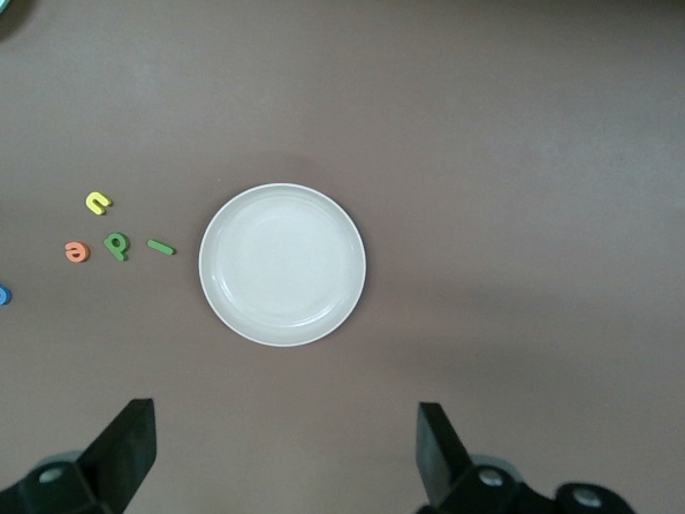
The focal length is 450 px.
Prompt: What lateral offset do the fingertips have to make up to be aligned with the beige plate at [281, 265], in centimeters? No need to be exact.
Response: 3 to the left

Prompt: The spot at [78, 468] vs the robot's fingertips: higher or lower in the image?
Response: lower

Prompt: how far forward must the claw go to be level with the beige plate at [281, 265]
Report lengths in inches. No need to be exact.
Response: 15

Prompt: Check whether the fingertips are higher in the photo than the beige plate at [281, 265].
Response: no

